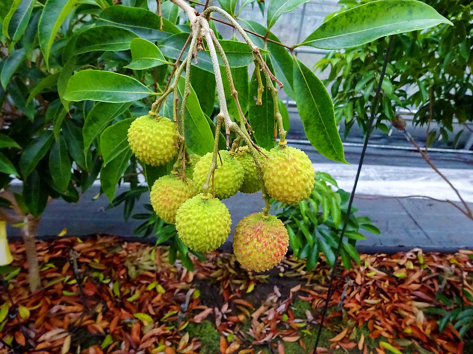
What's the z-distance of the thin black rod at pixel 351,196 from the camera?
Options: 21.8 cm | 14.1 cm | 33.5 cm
33.5 cm
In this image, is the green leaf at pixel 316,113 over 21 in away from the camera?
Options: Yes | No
No
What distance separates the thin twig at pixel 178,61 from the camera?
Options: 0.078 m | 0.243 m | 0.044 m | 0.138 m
0.243 m
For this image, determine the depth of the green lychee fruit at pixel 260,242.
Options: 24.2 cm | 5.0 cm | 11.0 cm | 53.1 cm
24.2 cm
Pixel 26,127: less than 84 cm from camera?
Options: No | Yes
Yes
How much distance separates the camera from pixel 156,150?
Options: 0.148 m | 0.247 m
0.247 m
